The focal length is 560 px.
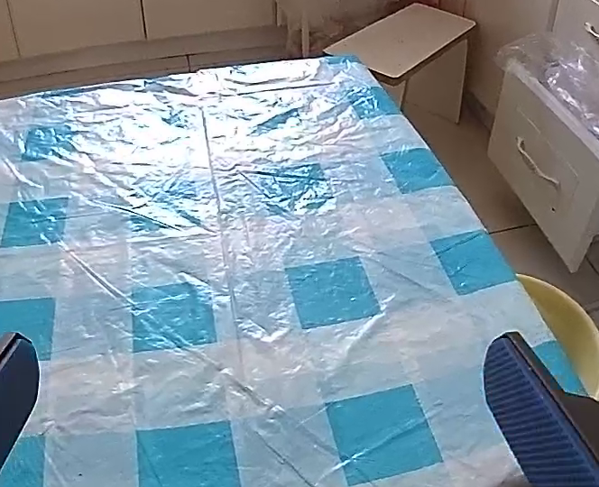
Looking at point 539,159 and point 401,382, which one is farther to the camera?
point 539,159

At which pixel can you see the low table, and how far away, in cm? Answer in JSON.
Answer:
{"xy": [226, 282], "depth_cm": 38.4}

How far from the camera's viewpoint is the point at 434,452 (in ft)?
0.957

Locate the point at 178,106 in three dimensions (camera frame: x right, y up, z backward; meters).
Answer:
(-0.121, 0.136, -0.538)

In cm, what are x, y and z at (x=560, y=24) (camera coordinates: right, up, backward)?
(47.3, 37.4, -85.9)

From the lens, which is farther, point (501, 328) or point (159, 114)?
point (159, 114)

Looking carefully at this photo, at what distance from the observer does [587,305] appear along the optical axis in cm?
90.7

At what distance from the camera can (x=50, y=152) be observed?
0.483 metres

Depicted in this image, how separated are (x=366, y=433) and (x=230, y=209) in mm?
212

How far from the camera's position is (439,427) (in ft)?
0.997

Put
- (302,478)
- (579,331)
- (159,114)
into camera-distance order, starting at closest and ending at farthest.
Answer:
(302,478) < (159,114) < (579,331)

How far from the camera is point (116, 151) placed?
0.487 m

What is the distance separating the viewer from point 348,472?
11.22 inches

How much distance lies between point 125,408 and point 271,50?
131.6cm

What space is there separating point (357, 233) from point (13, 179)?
307mm

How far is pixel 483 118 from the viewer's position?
1228 millimetres

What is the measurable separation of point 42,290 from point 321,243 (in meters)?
0.207

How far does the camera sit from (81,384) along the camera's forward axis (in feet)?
1.044
